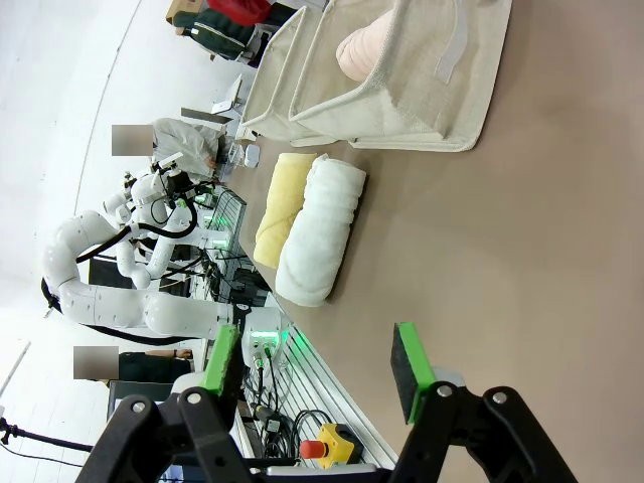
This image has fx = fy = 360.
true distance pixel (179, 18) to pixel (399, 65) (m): 3.29
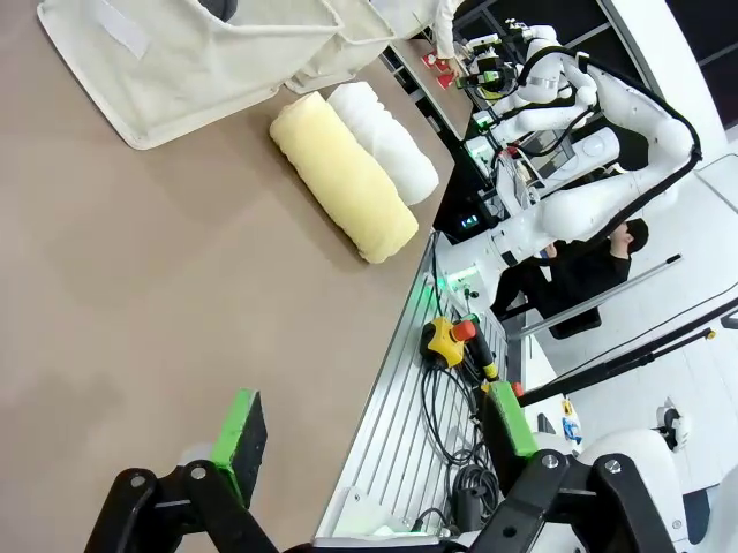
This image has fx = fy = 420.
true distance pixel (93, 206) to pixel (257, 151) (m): 0.22
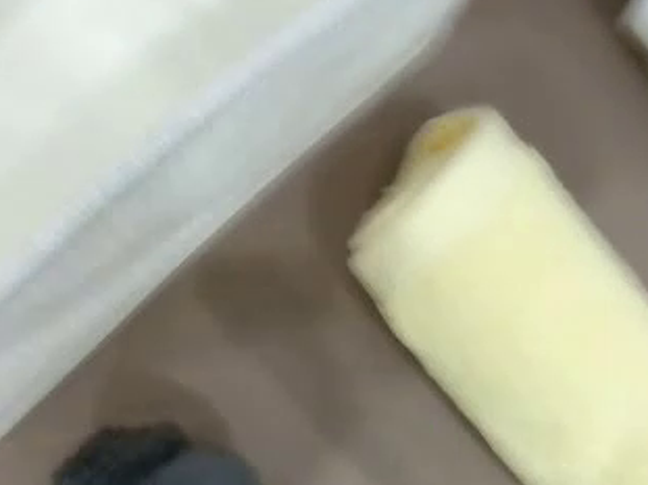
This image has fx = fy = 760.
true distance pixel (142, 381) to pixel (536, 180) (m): 0.17
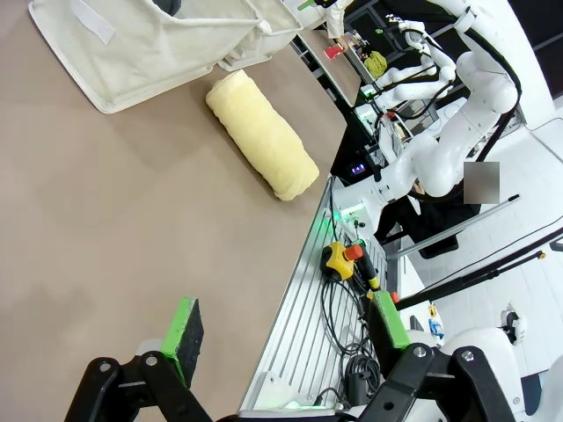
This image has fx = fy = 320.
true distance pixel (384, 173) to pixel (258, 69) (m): 0.52
